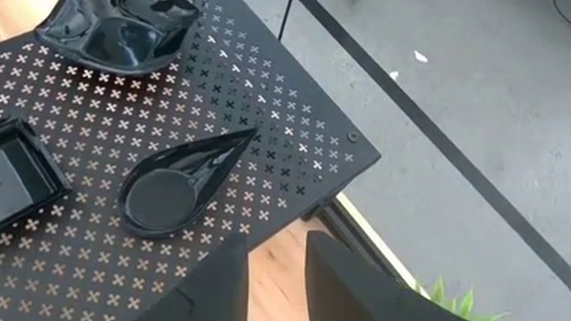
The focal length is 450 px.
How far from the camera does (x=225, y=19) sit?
14.09 inches

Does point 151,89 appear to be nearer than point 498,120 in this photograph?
Yes

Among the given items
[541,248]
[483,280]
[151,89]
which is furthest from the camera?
[541,248]

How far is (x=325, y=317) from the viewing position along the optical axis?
0.302 feet

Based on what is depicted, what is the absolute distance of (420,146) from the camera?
65.14 inches

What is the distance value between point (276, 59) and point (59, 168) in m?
0.180

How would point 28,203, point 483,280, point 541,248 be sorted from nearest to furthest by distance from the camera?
point 28,203 < point 483,280 < point 541,248

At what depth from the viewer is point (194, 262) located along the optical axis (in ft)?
0.858

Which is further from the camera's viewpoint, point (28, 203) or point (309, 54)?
point (309, 54)

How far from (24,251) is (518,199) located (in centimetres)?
172.8

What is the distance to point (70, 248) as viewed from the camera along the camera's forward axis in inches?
9.62

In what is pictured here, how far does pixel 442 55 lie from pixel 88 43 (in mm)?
1845

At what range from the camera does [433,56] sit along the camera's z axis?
1.902 m

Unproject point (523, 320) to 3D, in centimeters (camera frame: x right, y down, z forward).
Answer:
(73.2, 49.6, 143.7)

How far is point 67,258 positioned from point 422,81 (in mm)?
1741

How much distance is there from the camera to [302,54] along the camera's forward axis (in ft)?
5.616

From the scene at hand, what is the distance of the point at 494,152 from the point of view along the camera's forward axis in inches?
68.56

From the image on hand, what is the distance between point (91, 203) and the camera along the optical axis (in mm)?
260

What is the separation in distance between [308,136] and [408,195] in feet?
4.198

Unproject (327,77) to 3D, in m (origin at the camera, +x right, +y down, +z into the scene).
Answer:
(0.150, -0.308, 1.691)

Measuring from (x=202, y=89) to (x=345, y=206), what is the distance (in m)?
0.197

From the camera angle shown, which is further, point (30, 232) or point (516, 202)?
point (516, 202)

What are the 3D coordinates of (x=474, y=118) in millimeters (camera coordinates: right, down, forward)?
(719, -160, 1798)
